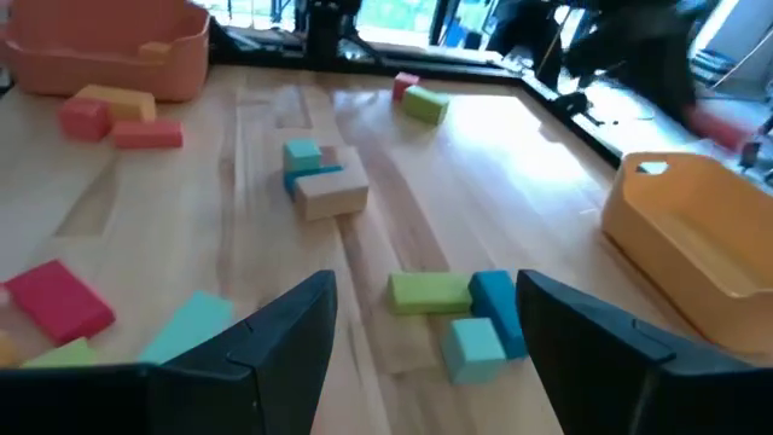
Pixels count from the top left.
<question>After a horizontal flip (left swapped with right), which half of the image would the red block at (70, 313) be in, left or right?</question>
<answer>right</answer>
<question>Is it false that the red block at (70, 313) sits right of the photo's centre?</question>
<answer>yes</answer>
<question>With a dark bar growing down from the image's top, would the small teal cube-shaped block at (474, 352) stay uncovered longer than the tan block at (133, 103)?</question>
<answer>yes</answer>
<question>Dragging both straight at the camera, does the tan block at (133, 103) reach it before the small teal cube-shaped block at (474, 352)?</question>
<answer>no</answer>
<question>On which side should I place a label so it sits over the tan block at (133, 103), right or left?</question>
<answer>left</answer>
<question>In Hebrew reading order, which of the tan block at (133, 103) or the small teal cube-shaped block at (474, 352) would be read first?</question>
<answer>the small teal cube-shaped block</answer>
